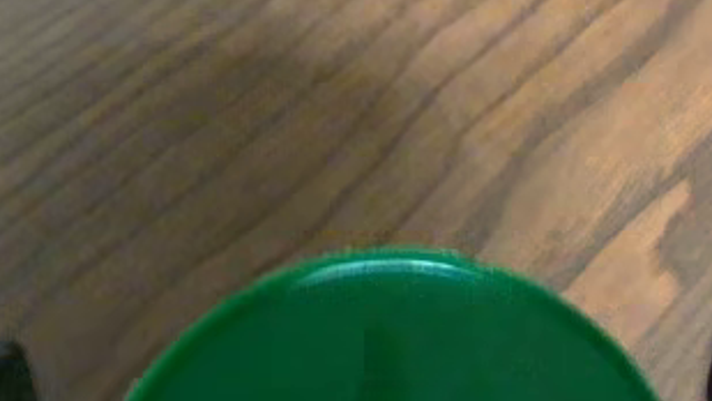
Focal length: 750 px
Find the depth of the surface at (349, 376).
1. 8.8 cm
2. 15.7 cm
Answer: 1. 8.8 cm
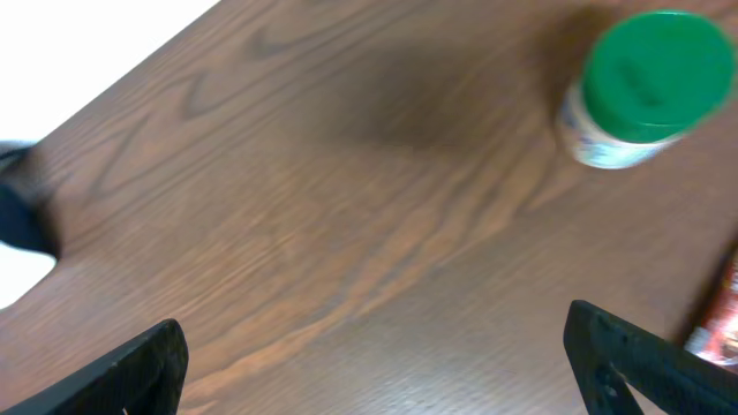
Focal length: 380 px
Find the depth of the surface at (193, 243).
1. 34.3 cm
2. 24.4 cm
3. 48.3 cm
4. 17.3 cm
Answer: 1. 34.3 cm
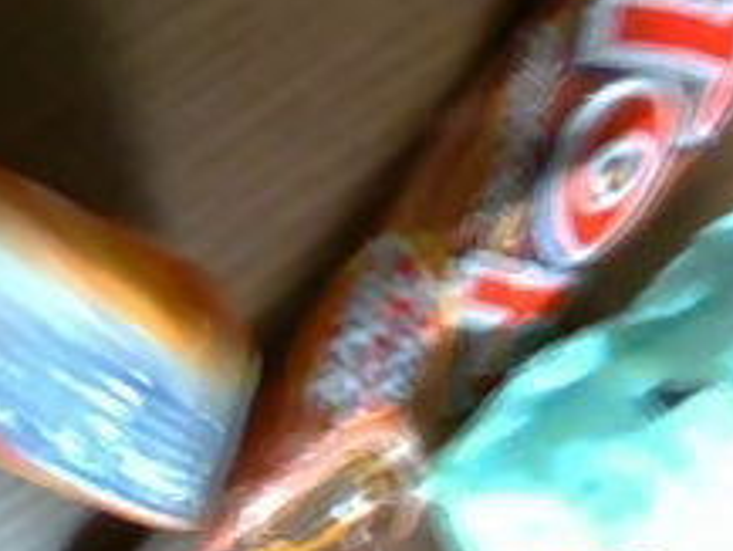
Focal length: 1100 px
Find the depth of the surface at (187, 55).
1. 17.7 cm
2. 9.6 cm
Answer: 1. 17.7 cm
